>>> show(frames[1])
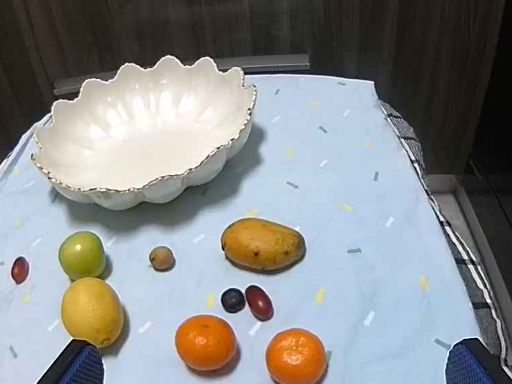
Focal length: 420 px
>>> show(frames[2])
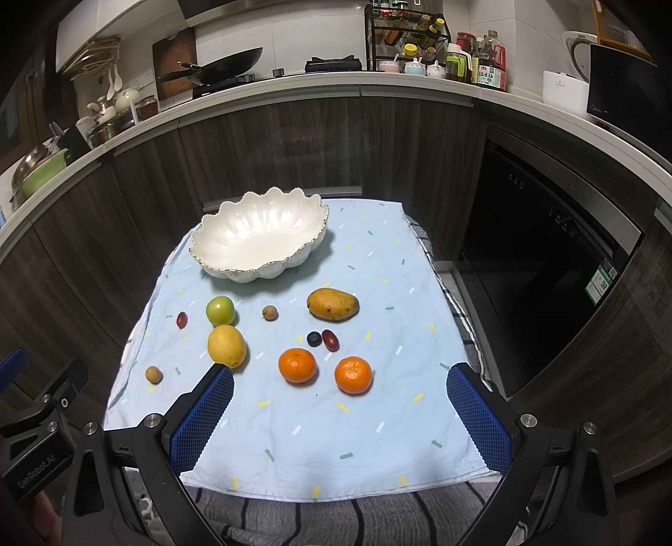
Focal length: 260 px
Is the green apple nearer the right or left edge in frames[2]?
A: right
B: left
B
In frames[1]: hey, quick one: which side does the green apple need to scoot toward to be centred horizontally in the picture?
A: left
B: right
B
